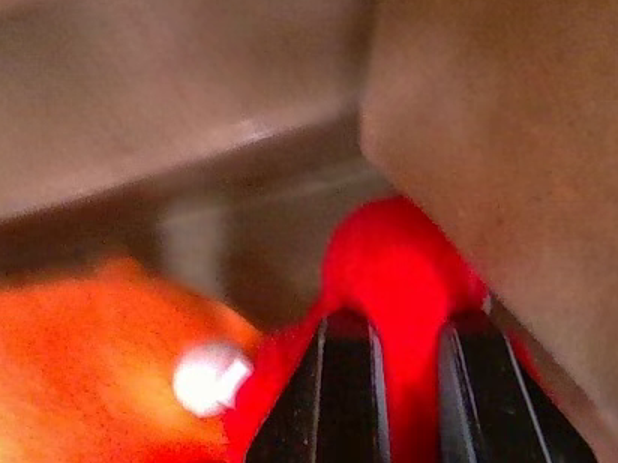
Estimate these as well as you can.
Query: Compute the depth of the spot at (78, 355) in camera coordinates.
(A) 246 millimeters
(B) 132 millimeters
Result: (B)
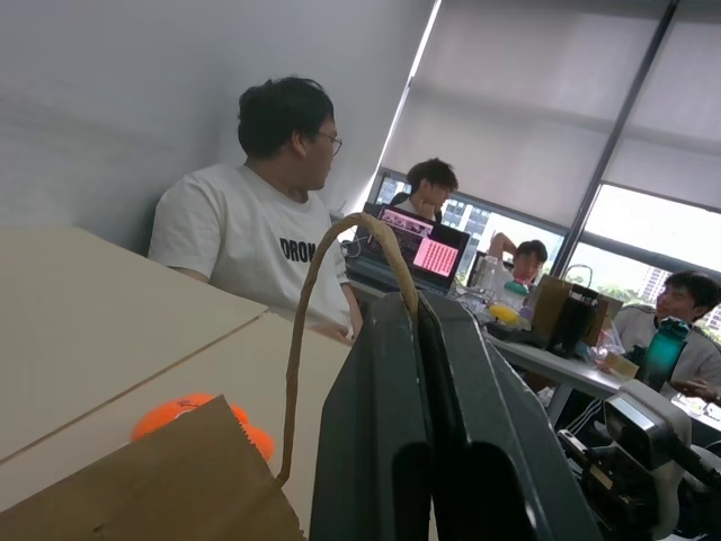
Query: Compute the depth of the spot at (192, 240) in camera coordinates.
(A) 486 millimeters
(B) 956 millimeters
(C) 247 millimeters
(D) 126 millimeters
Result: (B)
